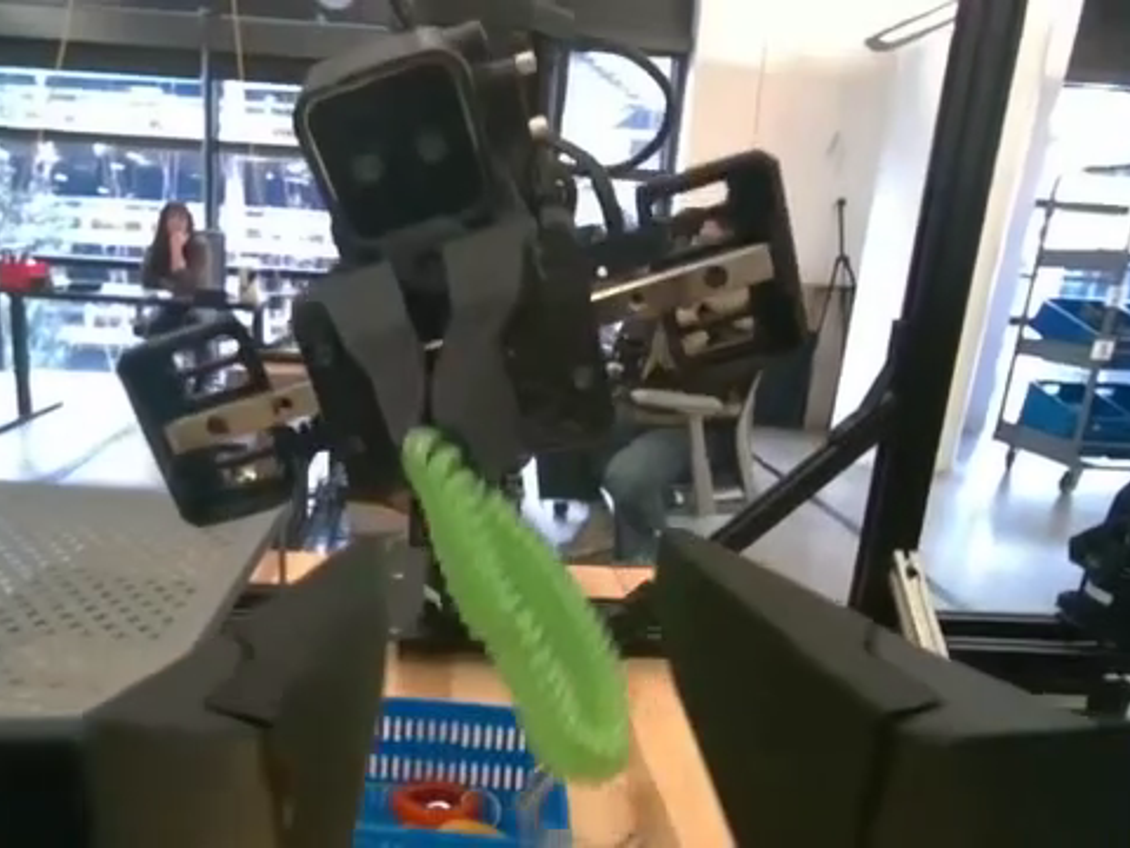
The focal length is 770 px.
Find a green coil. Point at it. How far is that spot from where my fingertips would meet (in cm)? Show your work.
Where the fingertips would meet: pixel (534, 564), depth ≈ 11.0 cm
Green coil: pixel (523, 608), depth ≈ 12.3 cm
Ahead = object depth - fingertip depth = 12.3 - 11.0 = 1.3 cm
Right of the fingertips ≈ 0.0 cm
Down from the fingertips ≈ 0.9 cm
Straight-line distance = √(ahead² + right² + down²) = √(1.3² + 0.0² + 0.9²) = 1.6 cm
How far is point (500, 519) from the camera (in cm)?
12.9
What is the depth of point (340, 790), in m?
0.08
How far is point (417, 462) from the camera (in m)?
0.13
